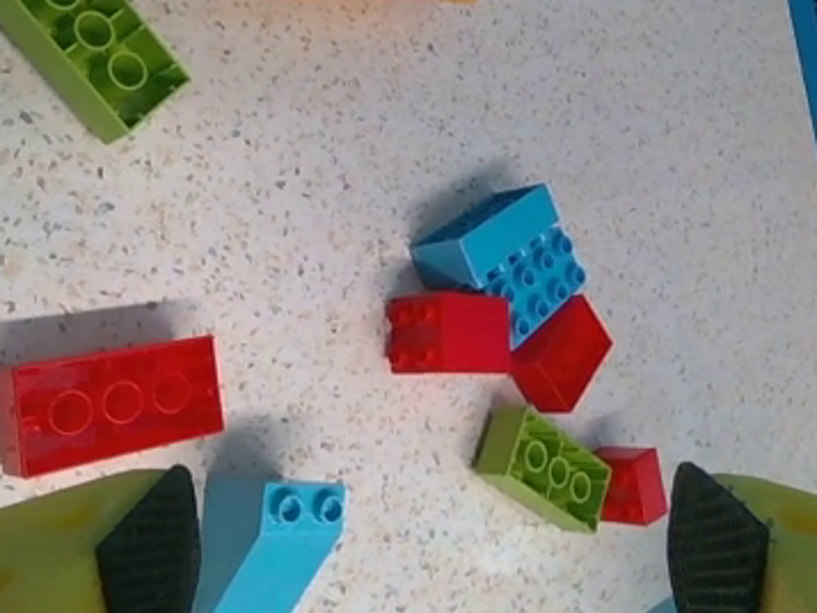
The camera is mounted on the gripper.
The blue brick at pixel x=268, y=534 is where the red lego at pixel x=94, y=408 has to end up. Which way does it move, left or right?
right
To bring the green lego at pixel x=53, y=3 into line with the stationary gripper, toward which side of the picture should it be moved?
right
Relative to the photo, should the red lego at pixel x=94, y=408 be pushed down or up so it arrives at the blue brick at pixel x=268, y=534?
down
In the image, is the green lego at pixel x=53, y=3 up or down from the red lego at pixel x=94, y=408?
up
